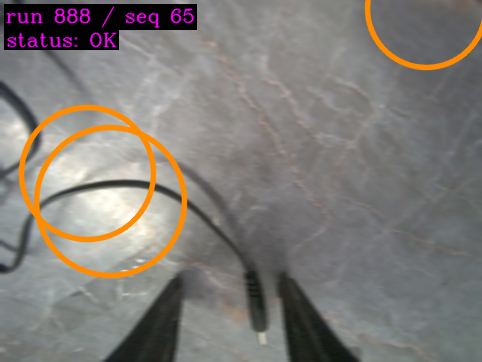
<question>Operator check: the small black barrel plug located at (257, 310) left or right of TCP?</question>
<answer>Right.</answer>
